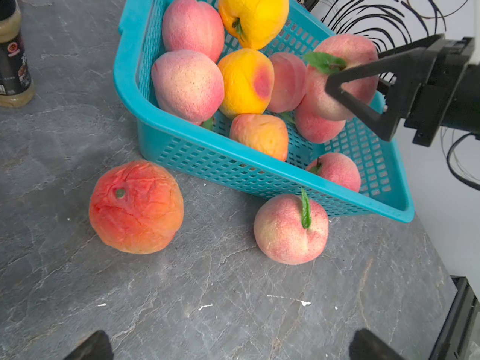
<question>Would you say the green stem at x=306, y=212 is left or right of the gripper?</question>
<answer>Right</answer>
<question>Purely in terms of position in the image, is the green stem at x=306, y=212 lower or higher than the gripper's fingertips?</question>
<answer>Higher</answer>
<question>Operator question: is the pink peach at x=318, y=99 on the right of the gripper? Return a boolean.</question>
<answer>True</answer>
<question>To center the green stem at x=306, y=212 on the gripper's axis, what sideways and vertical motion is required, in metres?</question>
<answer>Right by 0.079 m, down by 0.041 m</answer>
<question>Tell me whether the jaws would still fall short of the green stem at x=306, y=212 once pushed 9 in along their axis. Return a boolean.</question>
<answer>False</answer>
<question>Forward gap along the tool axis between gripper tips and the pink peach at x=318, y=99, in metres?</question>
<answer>~0.223 m</answer>
